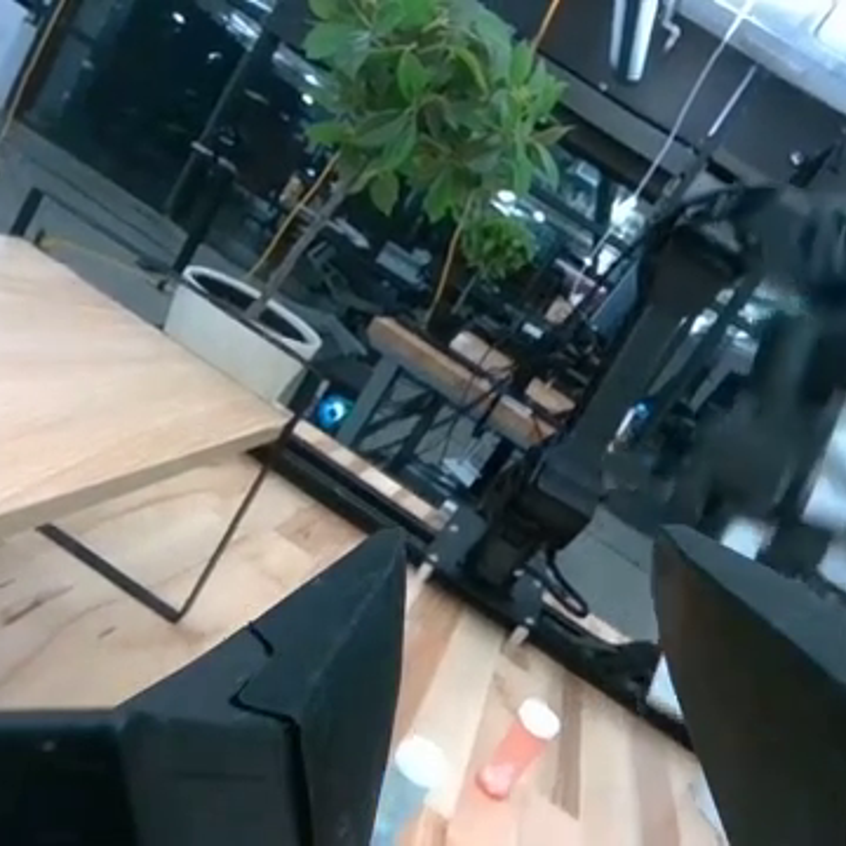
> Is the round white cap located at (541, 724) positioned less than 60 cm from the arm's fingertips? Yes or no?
yes
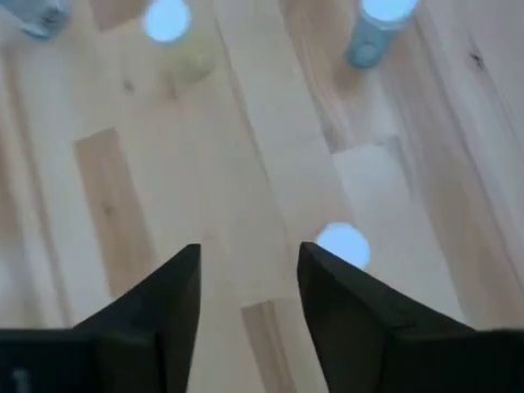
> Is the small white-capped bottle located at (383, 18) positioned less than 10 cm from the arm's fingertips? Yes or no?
no
